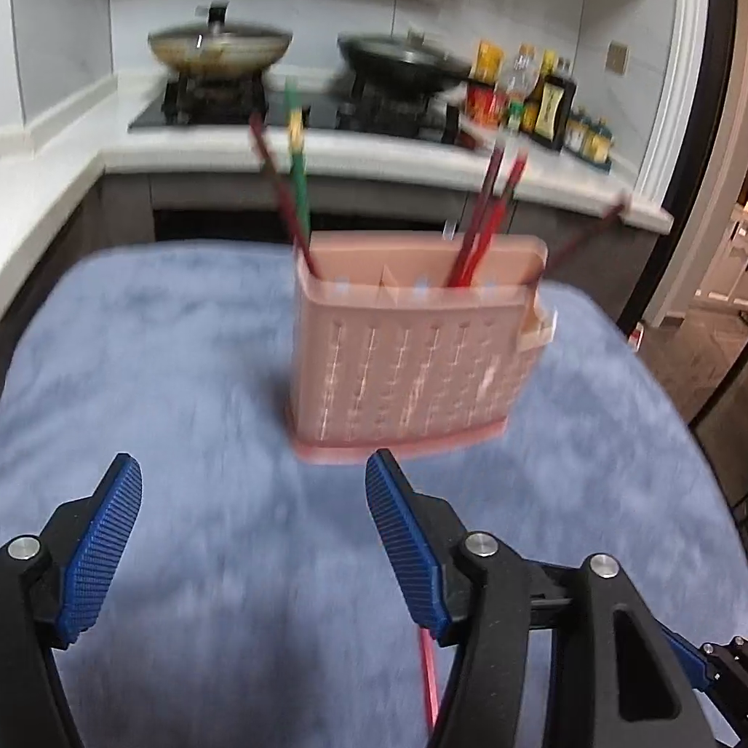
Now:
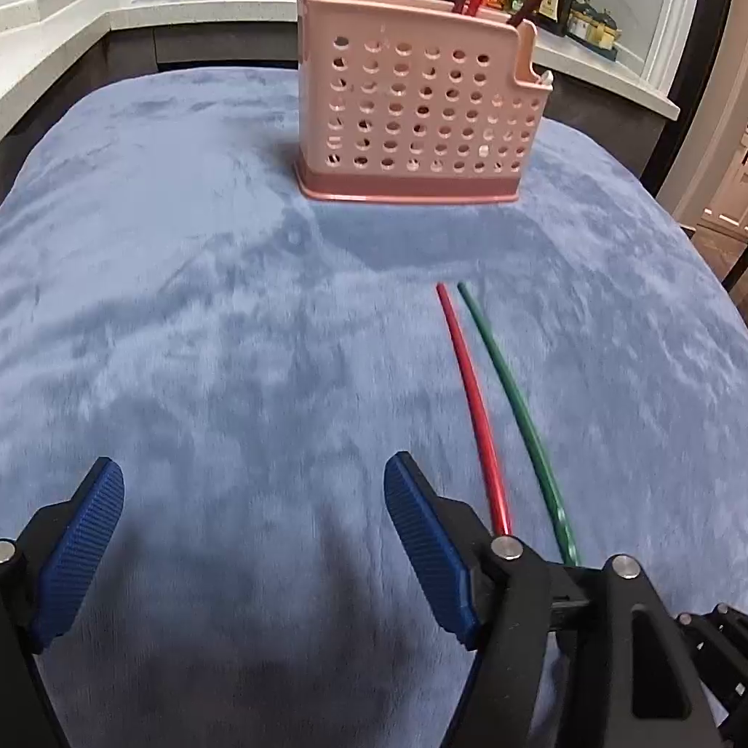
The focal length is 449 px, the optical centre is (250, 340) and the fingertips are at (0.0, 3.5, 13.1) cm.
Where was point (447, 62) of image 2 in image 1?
[447, 333]
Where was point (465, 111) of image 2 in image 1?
[460, 376]
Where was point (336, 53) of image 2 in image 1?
[333, 333]
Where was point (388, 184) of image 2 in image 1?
[377, 440]
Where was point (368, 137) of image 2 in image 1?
[361, 404]
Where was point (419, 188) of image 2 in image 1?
[407, 440]
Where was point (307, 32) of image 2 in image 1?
[304, 317]
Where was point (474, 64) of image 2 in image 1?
[475, 330]
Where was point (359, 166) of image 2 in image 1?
[350, 425]
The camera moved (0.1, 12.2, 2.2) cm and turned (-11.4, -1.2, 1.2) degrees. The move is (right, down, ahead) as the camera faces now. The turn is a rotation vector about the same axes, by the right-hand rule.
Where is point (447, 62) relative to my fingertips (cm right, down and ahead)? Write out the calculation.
Match in image 1: (447, 333)
Lens distortion: too large to triangulate
Estimated depth ≈ 21.9 cm
Right of the camera ≈ 12.2 cm
Down from the camera ≈ -17.2 cm
From the fingertips = (right, down, depth) − fingertips = (12.2, -17.2, 21.9) − (0.0, 3.5, 13.1) = (12.2, -20.7, 8.8) cm
If I closed now, would that point be between the fingertips? no
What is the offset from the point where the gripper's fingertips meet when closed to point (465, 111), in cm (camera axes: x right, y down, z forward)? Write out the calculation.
Match in image 1: (460, 376)
Lens distortion: too large to triangulate
Estimated depth ≈ 24.7 cm
Right of the camera ≈ 14.4 cm
Down from the camera ≈ -15.3 cm
From the fingertips = (right, down, depth) − fingertips = (14.4, -15.3, 24.7) − (0.0, 3.5, 13.1) = (14.4, -18.8, 11.6) cm
If I closed now, would that point be between the fingertips? no
